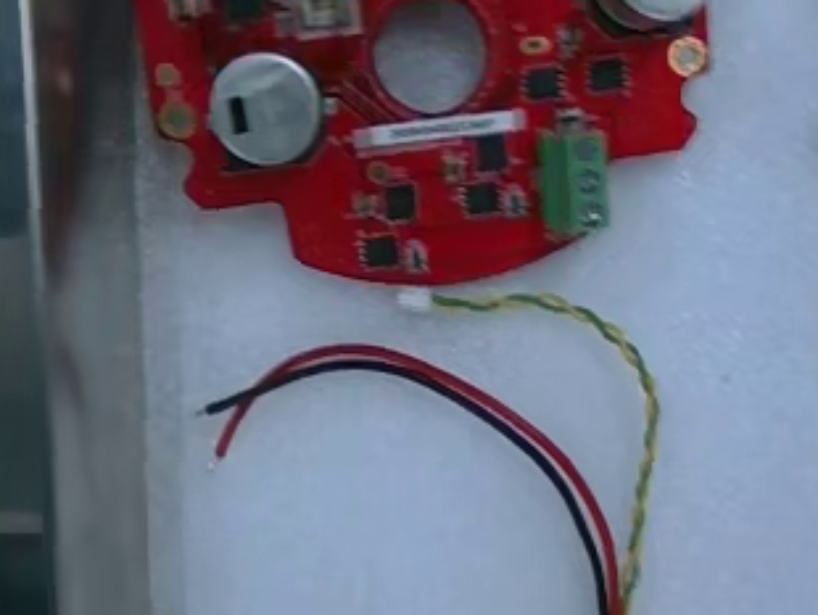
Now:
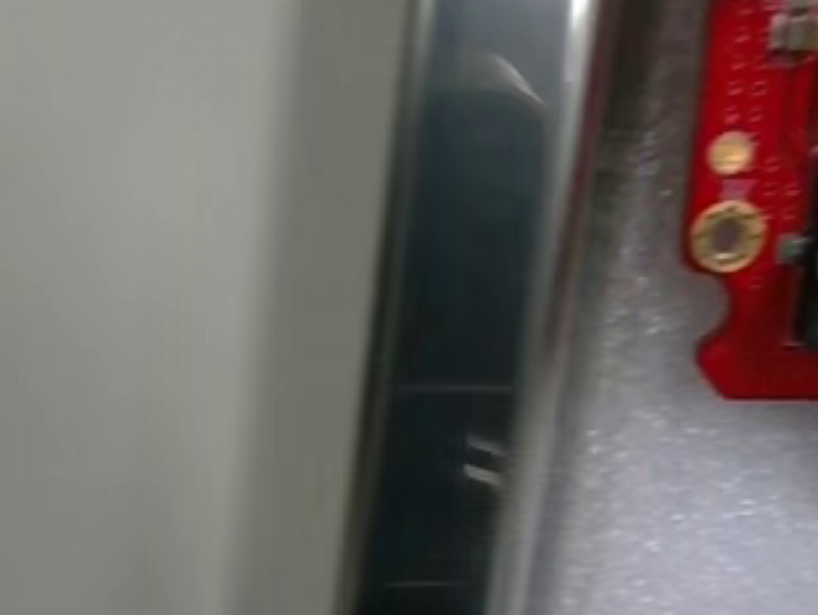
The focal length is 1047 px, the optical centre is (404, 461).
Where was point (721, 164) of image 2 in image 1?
[162, 82]
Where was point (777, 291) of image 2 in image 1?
[212, 145]
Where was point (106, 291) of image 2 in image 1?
out of view
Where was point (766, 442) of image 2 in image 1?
[246, 237]
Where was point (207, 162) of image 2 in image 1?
out of view
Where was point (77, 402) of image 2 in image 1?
out of view
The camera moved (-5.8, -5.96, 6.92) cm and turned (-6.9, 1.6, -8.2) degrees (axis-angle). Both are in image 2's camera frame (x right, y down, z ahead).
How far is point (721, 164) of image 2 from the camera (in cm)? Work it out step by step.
Match in image 1: (162, 82)
Lens distortion: small
With the camera's turn undone = (162, 82) rotated by (6.9, -1.6, 8.2) degrees = (186, -106)
Disparity in x = 186 - 721 = -535 px
Pixels from centre = 186 - 404 = -218 px
Depth = (focal length * move right - pixels from centre * move ahead) / disparity = (1047 * (-5.8) - (-218) * 6.92) / (-535) = (-6072.6 - (-1508.56)) / (-535) = -4564.04 / (-535) = 8.5 cm
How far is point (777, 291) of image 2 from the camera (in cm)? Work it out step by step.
Match in image 1: (212, 145)
Lens distortion: small
With the camera's turn undone = (212, 145) rotated by (6.9, -1.6, 8.2) degrees = (231, -28)
Disparity in x = 231 - 777 = -546 px
Pixels from centre = 231 - 404 = -173 px
Depth = (focal length * move right - pixels from centre * move ahead) / disparity = (1047 * (-5.8) - (-173) * 6.92) / (-546) = (-6072.6 - (-1197.16)) / (-546) = -4875.44 / (-546) = 8.9 cm
